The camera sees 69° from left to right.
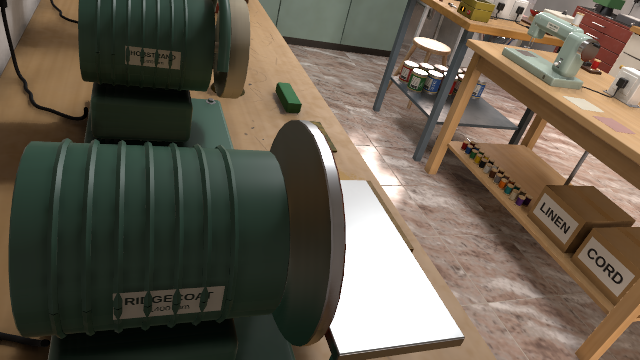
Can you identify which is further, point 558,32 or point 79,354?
point 558,32

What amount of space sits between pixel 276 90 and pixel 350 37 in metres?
3.333

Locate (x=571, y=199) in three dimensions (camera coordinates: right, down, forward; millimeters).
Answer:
(1086, 84, 2009)

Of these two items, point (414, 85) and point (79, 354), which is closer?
point (79, 354)

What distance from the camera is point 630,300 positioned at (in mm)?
1618

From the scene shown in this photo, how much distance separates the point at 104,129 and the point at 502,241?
6.906 feet

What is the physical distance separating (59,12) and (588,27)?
4.221 m

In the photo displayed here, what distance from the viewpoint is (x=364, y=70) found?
3982 mm

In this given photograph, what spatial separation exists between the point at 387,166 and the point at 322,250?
240.2cm

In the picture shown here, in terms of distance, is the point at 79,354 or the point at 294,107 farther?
the point at 294,107

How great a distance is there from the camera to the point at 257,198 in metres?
0.328

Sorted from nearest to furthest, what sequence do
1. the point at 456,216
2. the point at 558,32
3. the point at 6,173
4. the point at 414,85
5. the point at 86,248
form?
the point at 86,248, the point at 6,173, the point at 558,32, the point at 456,216, the point at 414,85

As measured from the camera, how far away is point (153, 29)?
616mm

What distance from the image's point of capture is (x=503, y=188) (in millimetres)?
2324

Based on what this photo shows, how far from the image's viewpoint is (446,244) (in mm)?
2207

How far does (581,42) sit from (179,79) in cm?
182.7

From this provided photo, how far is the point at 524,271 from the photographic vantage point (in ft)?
7.145

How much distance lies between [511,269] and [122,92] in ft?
6.488

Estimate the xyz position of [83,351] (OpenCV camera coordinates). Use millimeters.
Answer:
(-174, 126, 342)

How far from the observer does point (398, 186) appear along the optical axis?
254.0 centimetres

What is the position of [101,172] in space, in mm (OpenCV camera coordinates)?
(-141, -5, 300)

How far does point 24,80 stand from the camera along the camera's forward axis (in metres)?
0.800

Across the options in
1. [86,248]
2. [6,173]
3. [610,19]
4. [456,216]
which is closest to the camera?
[86,248]
